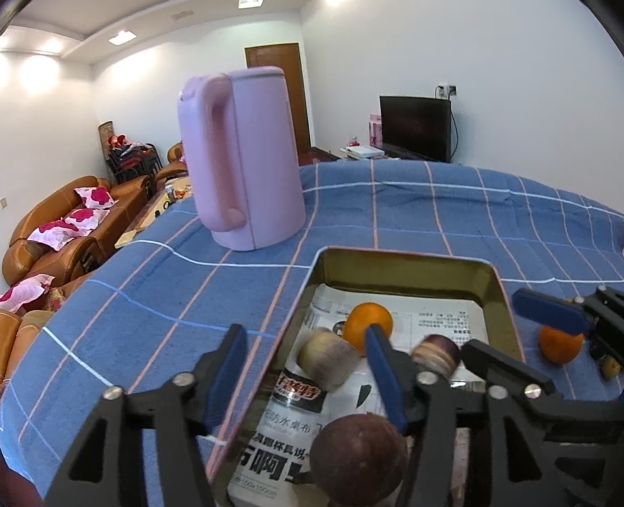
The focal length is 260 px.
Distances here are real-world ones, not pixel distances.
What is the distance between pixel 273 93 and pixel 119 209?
99.21 inches

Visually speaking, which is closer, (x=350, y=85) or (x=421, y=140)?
(x=421, y=140)

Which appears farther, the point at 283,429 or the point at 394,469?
the point at 283,429

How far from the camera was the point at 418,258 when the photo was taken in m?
0.192

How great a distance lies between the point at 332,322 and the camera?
198 millimetres

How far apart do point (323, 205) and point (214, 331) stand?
25.1 centimetres

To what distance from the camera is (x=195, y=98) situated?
0.546 ft

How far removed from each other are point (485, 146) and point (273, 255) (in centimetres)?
154.1

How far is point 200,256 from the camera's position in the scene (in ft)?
0.986

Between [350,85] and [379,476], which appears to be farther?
[350,85]

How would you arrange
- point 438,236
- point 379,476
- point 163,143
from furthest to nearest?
point 163,143 → point 438,236 → point 379,476

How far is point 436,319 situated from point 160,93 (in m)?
4.422

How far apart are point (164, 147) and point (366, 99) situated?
3.090 metres

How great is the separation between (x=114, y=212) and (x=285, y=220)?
246.0 cm

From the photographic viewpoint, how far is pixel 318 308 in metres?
0.207

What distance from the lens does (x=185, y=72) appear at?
2831mm

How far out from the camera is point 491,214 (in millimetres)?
308

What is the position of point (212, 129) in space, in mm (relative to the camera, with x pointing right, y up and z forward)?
(-85, 109, 191)

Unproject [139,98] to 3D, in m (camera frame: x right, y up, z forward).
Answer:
(-2.665, 2.477, 2.737)

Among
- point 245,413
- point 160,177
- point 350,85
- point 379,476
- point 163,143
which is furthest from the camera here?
point 163,143

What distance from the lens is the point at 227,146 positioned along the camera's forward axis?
0.237 meters

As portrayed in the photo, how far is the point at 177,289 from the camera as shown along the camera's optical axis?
248 mm

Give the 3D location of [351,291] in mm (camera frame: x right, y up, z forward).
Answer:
(36, -35, 226)
